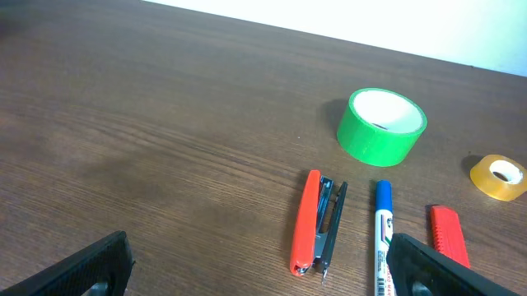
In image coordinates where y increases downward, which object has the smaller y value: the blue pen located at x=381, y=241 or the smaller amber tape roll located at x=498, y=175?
The smaller amber tape roll
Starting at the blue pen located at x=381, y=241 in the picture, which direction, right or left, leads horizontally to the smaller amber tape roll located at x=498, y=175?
Right
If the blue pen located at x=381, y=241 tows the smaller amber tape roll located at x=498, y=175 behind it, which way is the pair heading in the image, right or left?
Left
